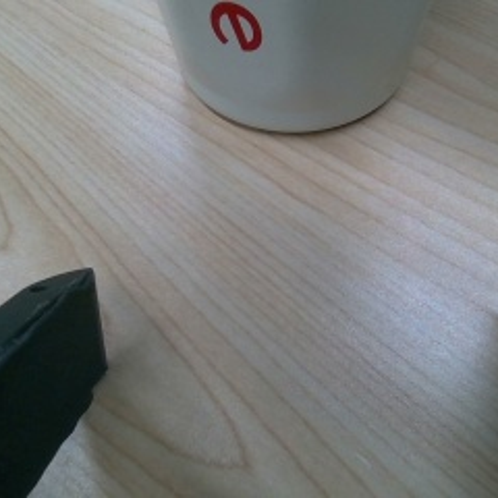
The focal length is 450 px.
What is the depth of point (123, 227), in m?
0.107
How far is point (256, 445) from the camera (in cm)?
8.6
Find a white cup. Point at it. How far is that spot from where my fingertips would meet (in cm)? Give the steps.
Where the fingertips would meet: at (317, 275), depth ≈ 11.2 cm
White cup: at (293, 65), depth ≈ 9.8 cm
Ahead = object depth − fingertip depth = 9.8 − 11.2 = -1.4 cm
Right of the fingertips ≈ -0.6 cm
Down from the fingertips ≈ -4.6 cm
Straight-line distance = √(ahead² + right² + down²) = √((-1.4)² + (-0.6)² + (-4.6)²) = 4.8 cm
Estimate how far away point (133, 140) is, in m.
0.119
